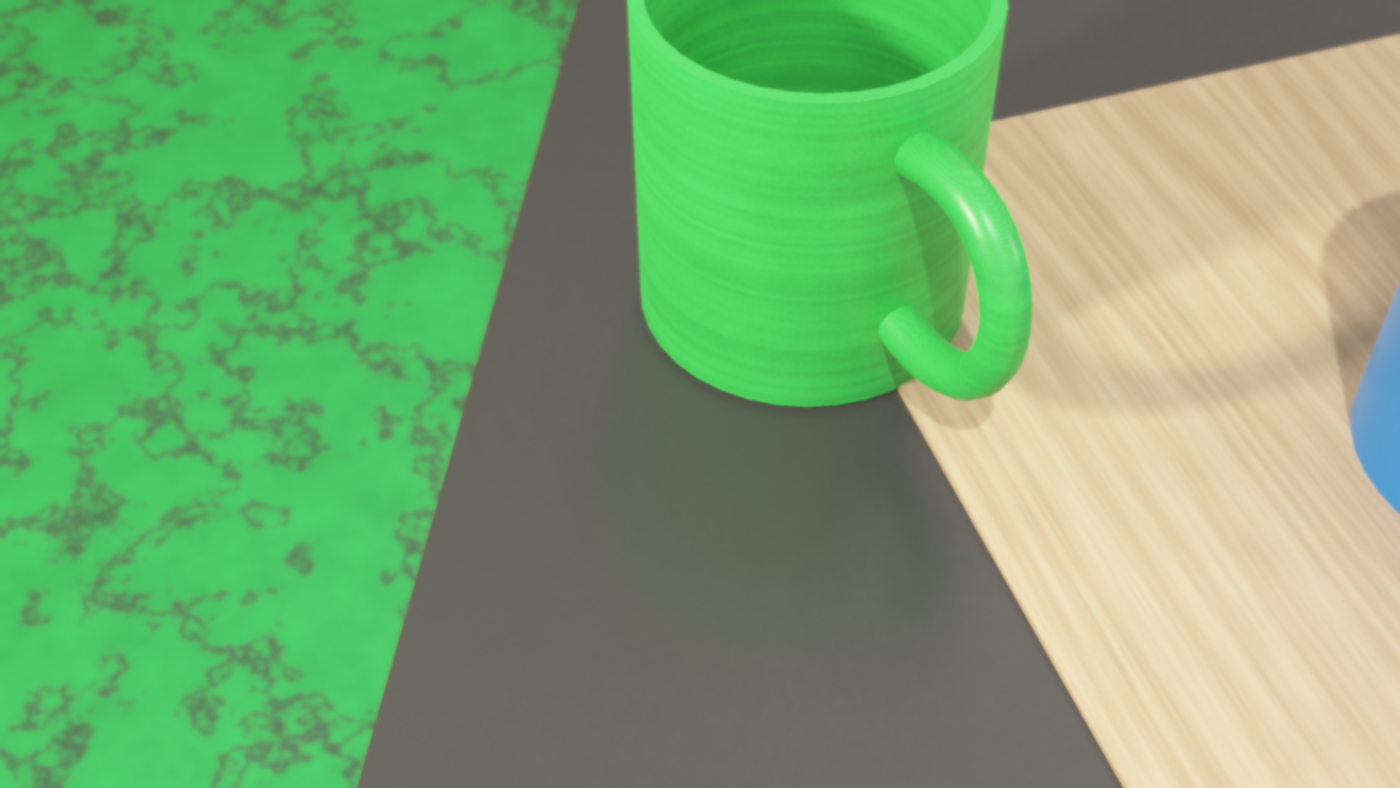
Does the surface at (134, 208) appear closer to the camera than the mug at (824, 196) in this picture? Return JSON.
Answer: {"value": false}
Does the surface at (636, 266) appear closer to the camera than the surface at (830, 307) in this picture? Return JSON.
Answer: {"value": false}
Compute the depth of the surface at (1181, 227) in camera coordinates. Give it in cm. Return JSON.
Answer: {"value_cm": 40.6}
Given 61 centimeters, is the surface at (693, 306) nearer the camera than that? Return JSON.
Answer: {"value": true}
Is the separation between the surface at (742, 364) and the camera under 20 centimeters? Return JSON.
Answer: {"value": false}
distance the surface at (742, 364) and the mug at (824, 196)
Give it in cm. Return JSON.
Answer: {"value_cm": 5.1}
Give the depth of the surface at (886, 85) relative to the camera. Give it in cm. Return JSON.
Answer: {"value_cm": 38.5}
